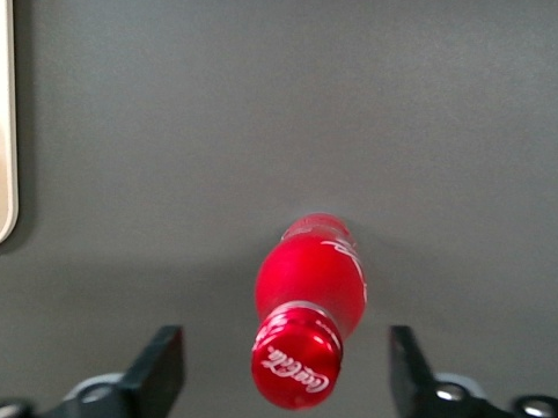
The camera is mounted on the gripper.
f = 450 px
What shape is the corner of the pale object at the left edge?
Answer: Rounded
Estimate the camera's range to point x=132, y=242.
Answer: Roughly 32.2 cm
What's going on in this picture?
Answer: A red Coca-Cola bottle stands on a plain grey surface between two dark gripper fingers, with the edge of a pale object at the left.
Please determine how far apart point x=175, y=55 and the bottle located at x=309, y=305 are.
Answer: Roughly 23.0 cm
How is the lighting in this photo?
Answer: Fairly dim, with soft shadows
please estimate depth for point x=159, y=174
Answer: Roughly 31.6 cm
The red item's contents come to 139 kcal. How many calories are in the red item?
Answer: The red item contains 139 kcal.
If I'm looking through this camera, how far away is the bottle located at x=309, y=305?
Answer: Roughly 14.2 cm
